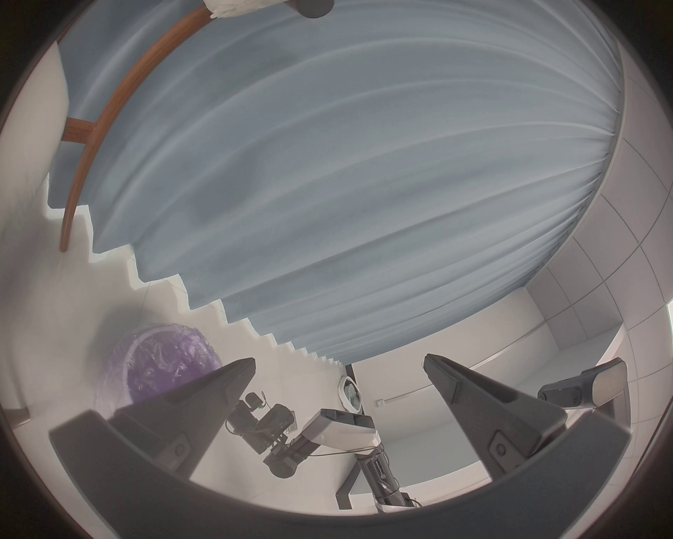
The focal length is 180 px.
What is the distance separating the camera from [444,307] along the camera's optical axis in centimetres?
123.1

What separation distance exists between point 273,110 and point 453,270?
0.920 meters

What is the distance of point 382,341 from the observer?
1.544 metres

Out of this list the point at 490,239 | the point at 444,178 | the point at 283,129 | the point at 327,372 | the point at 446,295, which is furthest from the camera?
the point at 327,372

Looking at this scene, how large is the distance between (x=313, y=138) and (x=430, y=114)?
236 millimetres

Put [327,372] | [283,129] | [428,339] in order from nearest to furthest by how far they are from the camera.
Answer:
[283,129] < [327,372] < [428,339]

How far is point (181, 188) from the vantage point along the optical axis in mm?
296

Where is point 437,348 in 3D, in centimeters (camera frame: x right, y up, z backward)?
(122.6, -96.1, -193.1)

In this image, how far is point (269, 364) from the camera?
2.866 ft

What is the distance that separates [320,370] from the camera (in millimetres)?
1443

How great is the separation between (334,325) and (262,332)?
1.251 feet

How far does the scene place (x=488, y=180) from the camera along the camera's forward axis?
16.06 inches

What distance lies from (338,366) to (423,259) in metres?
1.730

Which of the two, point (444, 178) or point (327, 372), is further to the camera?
point (327, 372)

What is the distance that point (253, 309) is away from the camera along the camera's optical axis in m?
0.677

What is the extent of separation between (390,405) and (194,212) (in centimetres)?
247.1

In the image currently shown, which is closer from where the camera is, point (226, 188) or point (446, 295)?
point (226, 188)

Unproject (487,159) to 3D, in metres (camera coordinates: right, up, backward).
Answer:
(0.452, 0.334, -0.391)

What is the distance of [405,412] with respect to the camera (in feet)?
5.627

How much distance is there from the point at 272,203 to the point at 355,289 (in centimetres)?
51.3

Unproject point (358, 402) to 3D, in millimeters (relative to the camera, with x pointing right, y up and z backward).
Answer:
(239, -1509, -1781)

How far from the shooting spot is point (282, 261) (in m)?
0.478

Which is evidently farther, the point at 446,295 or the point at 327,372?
the point at 327,372
